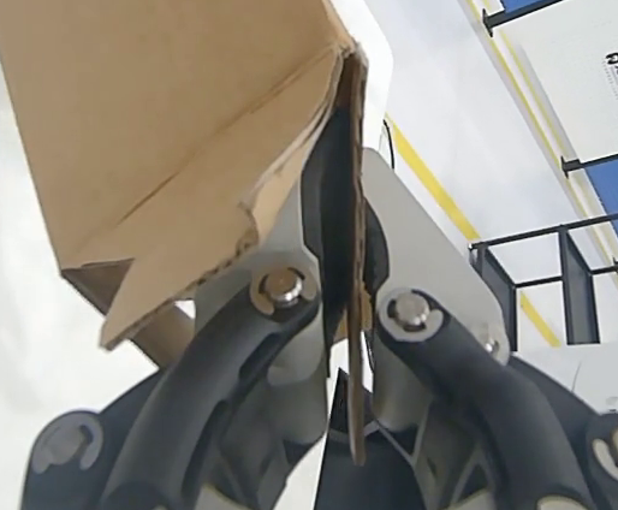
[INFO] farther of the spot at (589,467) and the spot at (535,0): spot at (535,0)
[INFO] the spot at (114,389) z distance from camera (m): 0.34
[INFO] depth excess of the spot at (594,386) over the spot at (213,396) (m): 0.44
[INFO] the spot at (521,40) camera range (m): 3.35
